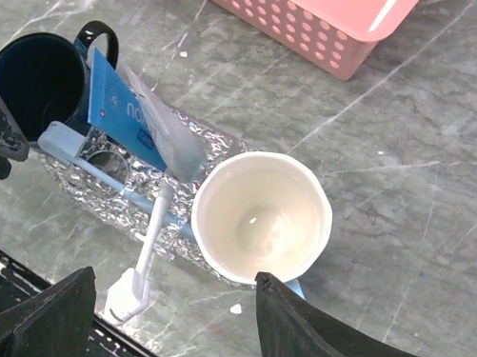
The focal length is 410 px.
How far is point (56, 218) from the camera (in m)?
0.40
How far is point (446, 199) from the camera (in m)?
0.34
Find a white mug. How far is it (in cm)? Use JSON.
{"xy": [260, 207], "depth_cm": 30.5}
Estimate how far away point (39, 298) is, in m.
0.11
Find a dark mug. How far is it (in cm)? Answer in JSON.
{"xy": [39, 71], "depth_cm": 36.5}
